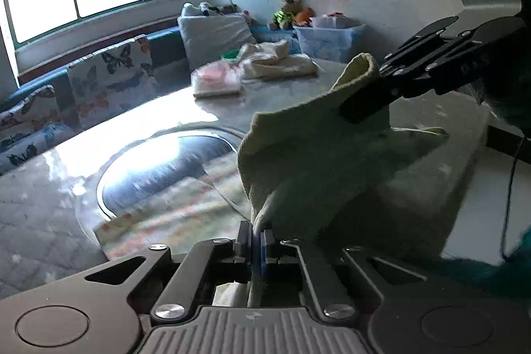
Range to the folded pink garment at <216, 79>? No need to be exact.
68 cm.
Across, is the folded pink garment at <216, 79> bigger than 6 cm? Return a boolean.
True
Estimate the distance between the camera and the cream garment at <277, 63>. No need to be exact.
77 cm.
